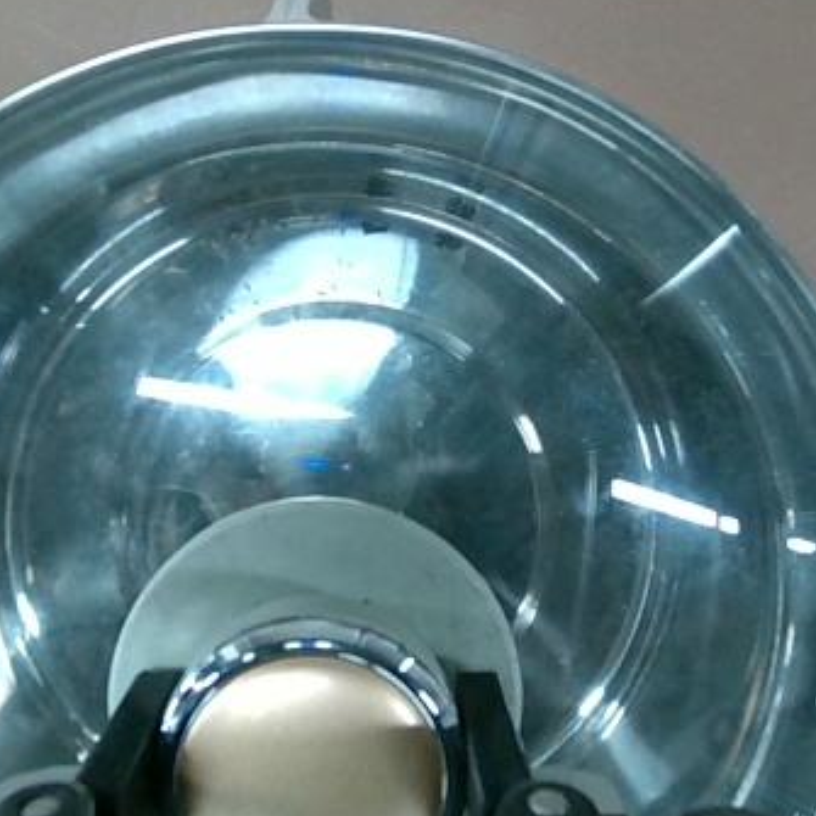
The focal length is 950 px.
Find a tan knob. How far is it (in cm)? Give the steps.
Position in the image: (310, 775)
Endpoints: (176, 784), (444, 784)
Size in pixels = 444 - 176 = 268 px
Actual size ~ 3.9 cm
Depth = focal length * actual size / size in pixels = 950 * 3.9 / 268 = 13.8 cm
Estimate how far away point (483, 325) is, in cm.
23.2
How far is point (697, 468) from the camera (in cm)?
22.4
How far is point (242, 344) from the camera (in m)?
0.228
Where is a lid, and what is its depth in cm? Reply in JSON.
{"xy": [225, 271], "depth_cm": 22.6}
